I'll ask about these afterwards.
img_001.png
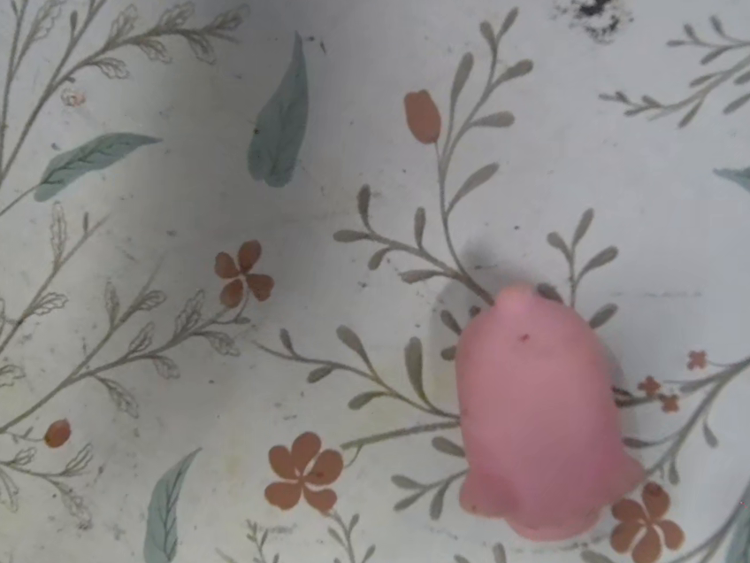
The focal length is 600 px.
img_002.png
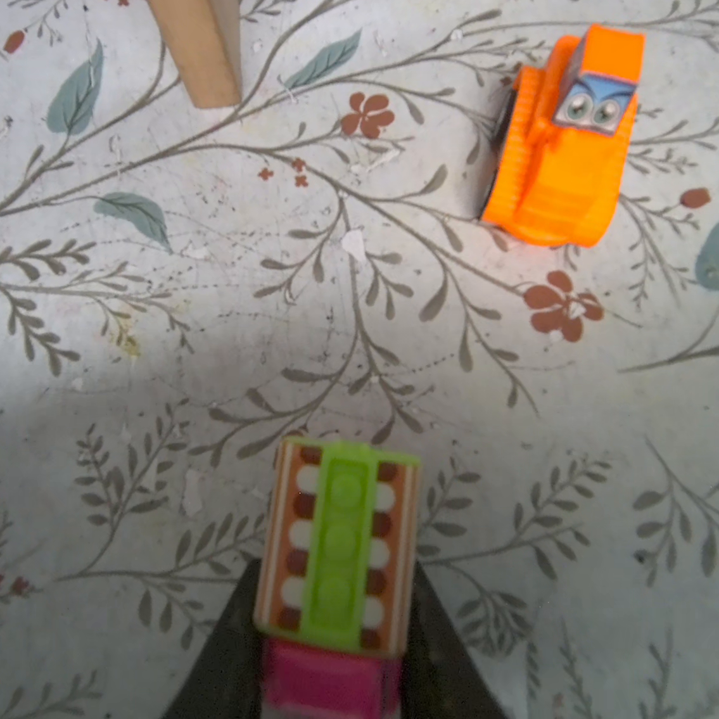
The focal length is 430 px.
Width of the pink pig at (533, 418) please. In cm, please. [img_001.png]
2.9 centimetres
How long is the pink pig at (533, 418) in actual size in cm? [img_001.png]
4.6 centimetres
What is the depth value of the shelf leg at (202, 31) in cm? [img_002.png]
10.6 centimetres
